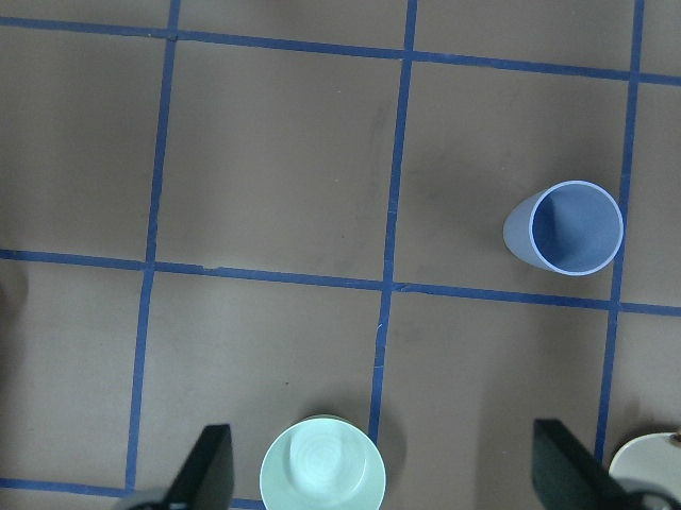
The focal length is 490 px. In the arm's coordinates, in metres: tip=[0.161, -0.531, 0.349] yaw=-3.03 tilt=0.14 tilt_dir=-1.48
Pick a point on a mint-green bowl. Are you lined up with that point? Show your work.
Mint-green bowl: at (322, 464)
Spot straight below the gripper: (355, 327)
Offset right in the image ≈ -0.037 m
Offset up in the image ≈ -0.142 m
Image right, in the arm's axes = (cos(yaw), sin(yaw)) = (cos(-3.03), sin(-3.03)) = (-0.994, -0.111)
Image up, in the arm's axes = (-sin(yaw), cos(yaw)) = (0.111, -0.994)
Move = offset right × image right + offset up × image up = -0.037 × (-0.994, -0.111) + (-0.142) × (0.111, -0.994) = (0.021, 0.145) m
Goal = tip + move = (0.161, -0.531) + (0.021, 0.145) = (0.182, -0.386) m
Length of the move = √(0.021² + 0.145²) = 0.147 m
Lined up (within 0.02 m)? 0.147 ≥ 0.02, so no
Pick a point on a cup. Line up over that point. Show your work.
Cup: at (566, 231)
Spot straight below the gripper: (355, 327)
Offset right in the image ≈ 0.209 m
Offset up in the image ≈ 0.093 m
Image right, in the arm's axes = (cos(yaw), sin(yaw)) = (cos(-3.03), sin(-3.03)) = (-0.994, -0.111)
Image up, in the arm's axes = (-sin(yaw), cos(yaw)) = (0.111, -0.994)
Move = offset right × image right + offset up × image up = 0.209 × (-0.994, -0.111) + 0.093 × (0.111, -0.994) = (-0.197, -0.116) m
Goal = tip + move = (0.161, -0.531) + (-0.197, -0.116) = (-0.036, -0.647) m
Length of the move = √((-0.197)² + (-0.116)²) = 0.229 m
Lined up to begin with (within 0.02 m)? 0.229 ≥ 0.02, so no
